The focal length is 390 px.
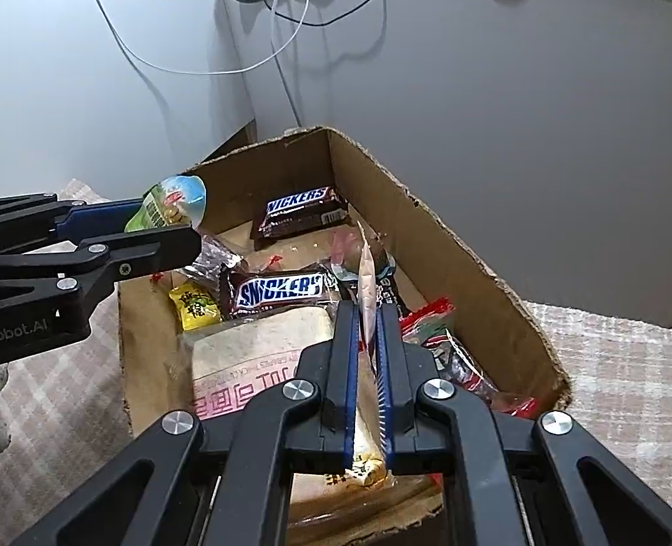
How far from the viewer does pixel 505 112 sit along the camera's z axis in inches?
19.26

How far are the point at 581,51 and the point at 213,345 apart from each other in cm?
52.9

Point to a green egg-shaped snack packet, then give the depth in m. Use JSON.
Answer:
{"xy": [169, 203], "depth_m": 0.159}

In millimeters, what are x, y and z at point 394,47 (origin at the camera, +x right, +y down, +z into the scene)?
(85, -334, 498)

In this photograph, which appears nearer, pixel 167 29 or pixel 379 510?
pixel 379 510

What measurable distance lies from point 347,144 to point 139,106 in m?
0.429

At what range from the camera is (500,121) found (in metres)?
0.505

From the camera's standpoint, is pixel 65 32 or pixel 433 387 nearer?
pixel 433 387

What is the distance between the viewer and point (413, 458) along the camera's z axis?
2.72 inches

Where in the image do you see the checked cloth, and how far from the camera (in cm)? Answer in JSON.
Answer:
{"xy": [671, 384], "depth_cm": 15.6}

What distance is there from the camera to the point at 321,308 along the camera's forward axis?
207mm

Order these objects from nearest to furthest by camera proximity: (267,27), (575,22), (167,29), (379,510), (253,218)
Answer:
(379,510)
(253,218)
(575,22)
(167,29)
(267,27)

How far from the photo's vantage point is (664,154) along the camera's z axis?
1.282ft

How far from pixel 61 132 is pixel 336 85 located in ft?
1.481

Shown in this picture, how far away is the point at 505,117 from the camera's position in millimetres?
496

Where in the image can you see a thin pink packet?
[364, 284]

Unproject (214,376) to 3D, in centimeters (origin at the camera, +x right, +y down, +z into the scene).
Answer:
(-6.0, 5.2, 18.0)

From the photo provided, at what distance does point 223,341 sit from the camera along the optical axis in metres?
0.198

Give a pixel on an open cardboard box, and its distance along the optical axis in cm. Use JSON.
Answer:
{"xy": [453, 259], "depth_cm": 18.9}

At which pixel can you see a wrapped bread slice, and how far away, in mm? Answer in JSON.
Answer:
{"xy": [259, 353], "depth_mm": 187}

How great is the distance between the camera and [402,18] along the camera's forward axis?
457 millimetres

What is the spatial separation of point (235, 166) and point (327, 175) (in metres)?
0.077
